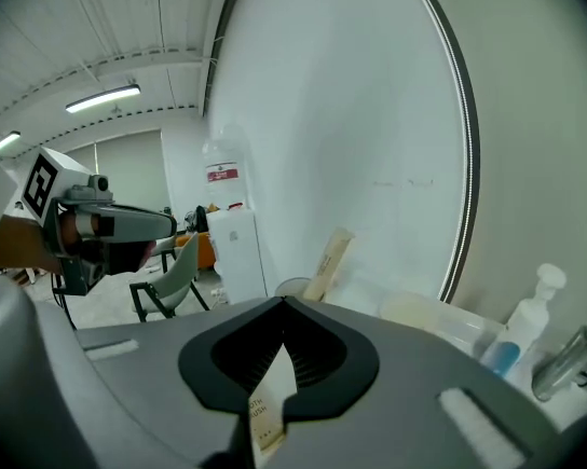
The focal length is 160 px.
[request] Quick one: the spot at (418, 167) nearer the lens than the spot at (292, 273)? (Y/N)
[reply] Y
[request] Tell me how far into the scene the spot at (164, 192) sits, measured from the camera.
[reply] 303.7 centimetres
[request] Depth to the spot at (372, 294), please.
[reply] 31.8 centimetres
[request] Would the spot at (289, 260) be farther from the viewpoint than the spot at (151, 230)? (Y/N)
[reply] Y
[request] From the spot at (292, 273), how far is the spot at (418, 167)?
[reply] 62.1 centimetres
